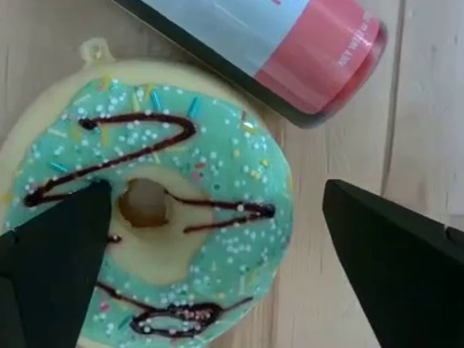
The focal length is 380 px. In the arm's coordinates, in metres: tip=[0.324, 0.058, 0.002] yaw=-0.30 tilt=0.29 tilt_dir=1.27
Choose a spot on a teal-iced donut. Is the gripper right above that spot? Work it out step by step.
Teal-iced donut: at (147, 205)
Going straight down, the gripper lands at: (228, 203)
Error right in the image ≈ -0.022 m
Error up in the image ≈ 0.001 m
Image right, in the arm's axes = (cos(yaw), sin(yaw)) = (cos(-0.30), sin(-0.30)) = (0.955, -0.296)
Image up, in the arm's axes = (-sin(yaw), cos(yaw)) = (0.296, 0.955)
Move = error right * image right + error up * image up = -0.022 * (0.955, -0.296) + 0.001 * (0.296, 0.955) = (-0.021, 0.007) m
Goal = tip + move = (0.324, 0.058) + (-0.021, 0.007) = (0.303, 0.065) m
Distance to move = sqrt((-0.021)^2 + 0.007^2) = 0.022 m
Lined up (within 0.02 m)? 0.022 >= 0.02, so no
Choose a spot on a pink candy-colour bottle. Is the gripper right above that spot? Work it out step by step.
Pink candy-colour bottle: at (226, 14)
Going straight down, the gripper lands at: (228, 203)
Error right in the image ≈ -0.003 m
Error up in the image ≈ 0.048 m
Image right, in the arm's axes = (cos(yaw), sin(yaw)) = (cos(-0.30), sin(-0.30)) = (0.955, -0.296)
Image up, in the arm's axes = (-sin(yaw), cos(yaw)) = (0.296, 0.955)
Move = error right * image right + error up * image up = -0.003 * (0.955, -0.296) + 0.048 * (0.296, 0.955) = (0.011, 0.047) m
Goal = tip + move = (0.324, 0.058) + (0.011, 0.047) = (0.335, 0.105) m
Distance to move = sqrt(0.011^2 + 0.047^2) = 0.048 m
Lined up (within 0.02 m)? 0.048 >= 0.02, so no
